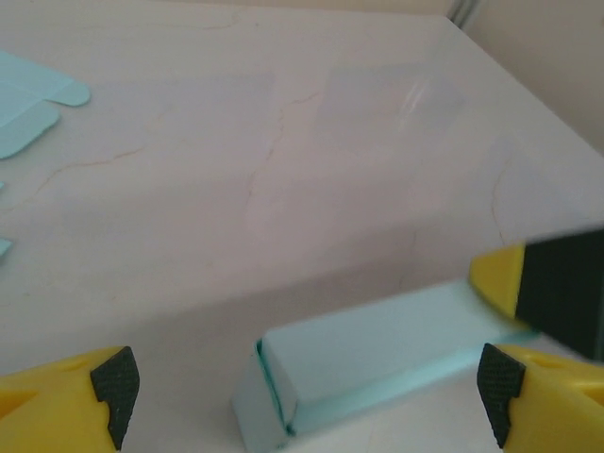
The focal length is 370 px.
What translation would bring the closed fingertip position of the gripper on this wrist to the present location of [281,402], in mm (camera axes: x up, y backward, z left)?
(-36, -56, 10)

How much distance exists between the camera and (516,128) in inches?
21.33

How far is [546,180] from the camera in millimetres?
479

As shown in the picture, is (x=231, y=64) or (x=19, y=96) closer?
(x=19, y=96)

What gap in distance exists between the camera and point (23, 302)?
238 millimetres

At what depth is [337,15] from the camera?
616mm

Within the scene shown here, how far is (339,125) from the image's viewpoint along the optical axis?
435 mm

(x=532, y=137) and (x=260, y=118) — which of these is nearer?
(x=260, y=118)

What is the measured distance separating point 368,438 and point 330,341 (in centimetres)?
12.7

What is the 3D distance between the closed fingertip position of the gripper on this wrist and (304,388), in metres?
0.055

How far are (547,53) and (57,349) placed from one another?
832 millimetres

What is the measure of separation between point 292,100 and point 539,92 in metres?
0.527

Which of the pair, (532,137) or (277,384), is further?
(532,137)

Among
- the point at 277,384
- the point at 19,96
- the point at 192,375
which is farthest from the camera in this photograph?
the point at 19,96

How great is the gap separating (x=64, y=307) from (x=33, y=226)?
0.072 metres

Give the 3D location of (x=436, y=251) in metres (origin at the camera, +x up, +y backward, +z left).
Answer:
(-0.025, -0.356, -0.129)

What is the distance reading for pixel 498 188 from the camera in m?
0.442

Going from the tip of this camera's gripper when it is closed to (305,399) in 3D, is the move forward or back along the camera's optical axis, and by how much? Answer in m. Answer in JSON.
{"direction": "forward", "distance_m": 0.045}

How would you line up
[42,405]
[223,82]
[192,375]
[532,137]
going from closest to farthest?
[42,405], [192,375], [223,82], [532,137]

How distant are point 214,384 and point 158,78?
32.7cm

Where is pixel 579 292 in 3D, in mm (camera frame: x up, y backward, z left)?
(-28, -153, -116)

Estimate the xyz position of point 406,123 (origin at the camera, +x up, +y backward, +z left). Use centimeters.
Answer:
(13.2, -47.5, -13.3)

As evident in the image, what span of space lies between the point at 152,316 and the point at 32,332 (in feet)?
0.229

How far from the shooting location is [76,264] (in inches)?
10.27

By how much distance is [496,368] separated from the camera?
0.086 meters

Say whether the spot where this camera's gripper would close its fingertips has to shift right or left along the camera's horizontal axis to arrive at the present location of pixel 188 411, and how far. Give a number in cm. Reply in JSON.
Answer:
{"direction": "left", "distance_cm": 7.1}

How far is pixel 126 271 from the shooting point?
0.267 meters
